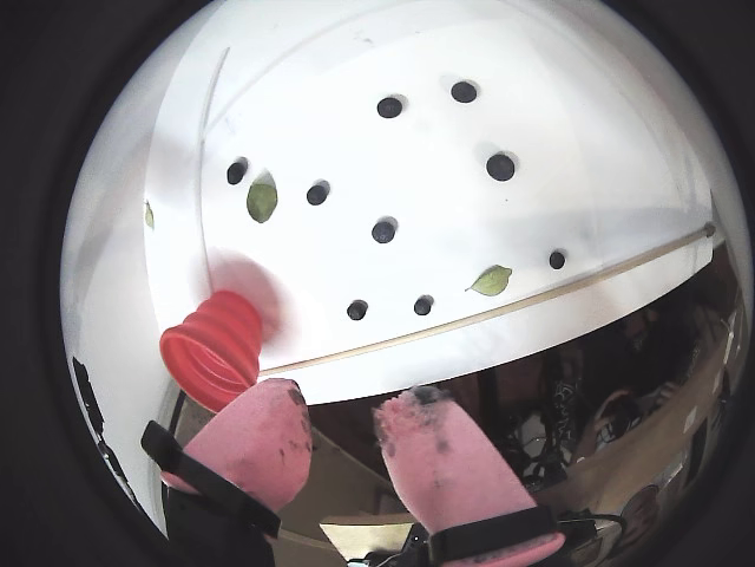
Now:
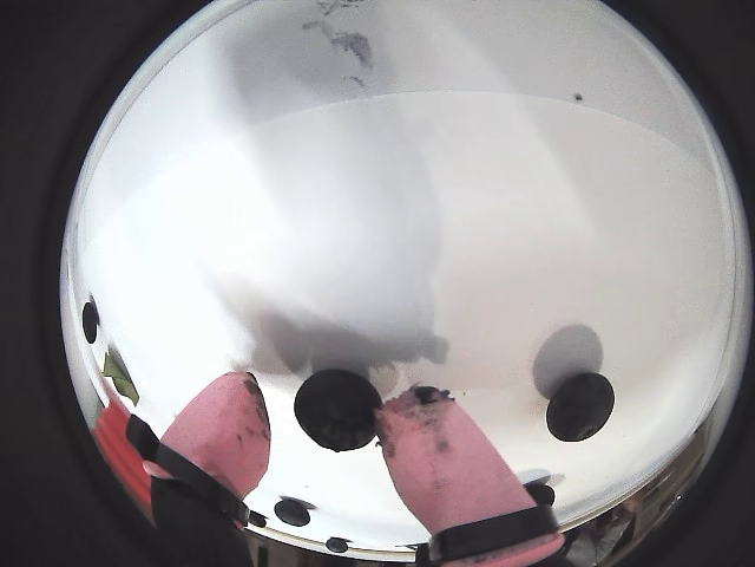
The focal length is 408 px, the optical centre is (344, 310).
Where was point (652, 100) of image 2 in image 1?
out of view
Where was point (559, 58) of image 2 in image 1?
out of view
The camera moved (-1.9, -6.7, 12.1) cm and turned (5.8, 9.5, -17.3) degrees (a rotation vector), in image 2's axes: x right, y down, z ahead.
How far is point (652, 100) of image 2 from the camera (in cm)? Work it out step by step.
In image 1: out of view, so can't triangulate
Depth ≈ 10.6 cm
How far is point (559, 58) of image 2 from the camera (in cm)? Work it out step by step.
In image 1: out of view, so can't triangulate
Depth ≈ 10.1 cm
